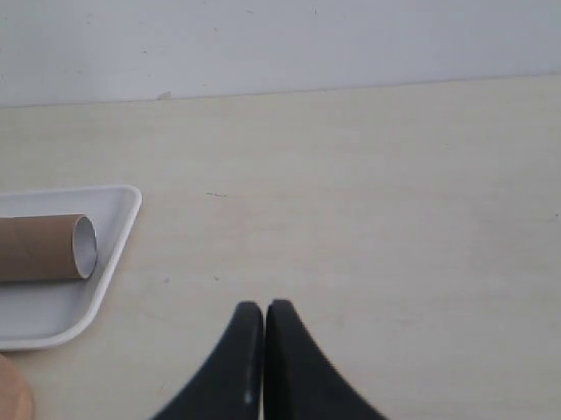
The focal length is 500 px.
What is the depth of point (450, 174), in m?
0.469
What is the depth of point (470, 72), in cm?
63.0
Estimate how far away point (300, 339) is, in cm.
9.7
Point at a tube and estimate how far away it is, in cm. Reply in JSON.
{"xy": [14, 249], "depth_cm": 37.5}
